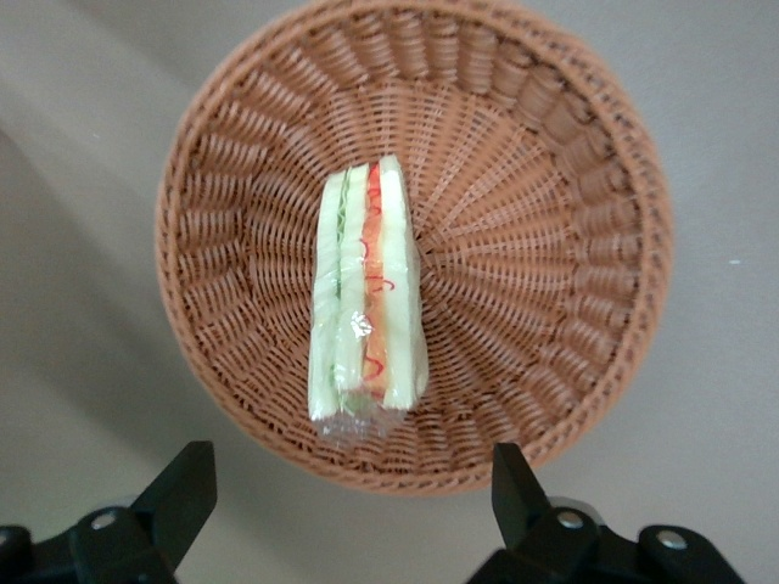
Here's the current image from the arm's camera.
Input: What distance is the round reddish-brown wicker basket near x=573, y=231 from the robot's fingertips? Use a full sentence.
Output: The separation between the fingertips and the round reddish-brown wicker basket near x=573, y=231 measures 0.200 metres.
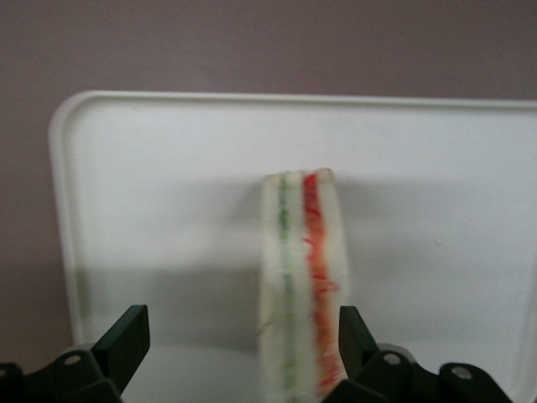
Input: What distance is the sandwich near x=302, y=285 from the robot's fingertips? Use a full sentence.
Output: The separation between the fingertips and the sandwich near x=302, y=285 measures 0.036 metres.
